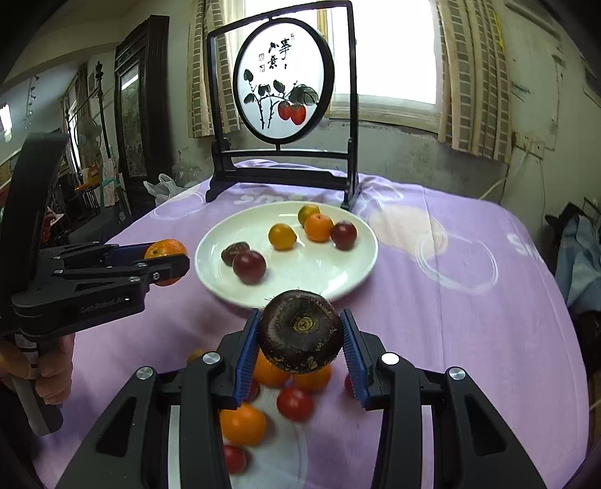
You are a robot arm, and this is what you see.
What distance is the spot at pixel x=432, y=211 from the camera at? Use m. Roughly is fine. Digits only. 0.41
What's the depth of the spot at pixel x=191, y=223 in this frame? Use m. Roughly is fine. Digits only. 0.43
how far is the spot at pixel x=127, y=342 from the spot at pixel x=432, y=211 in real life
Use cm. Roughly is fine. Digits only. 56
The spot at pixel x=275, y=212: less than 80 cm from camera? yes
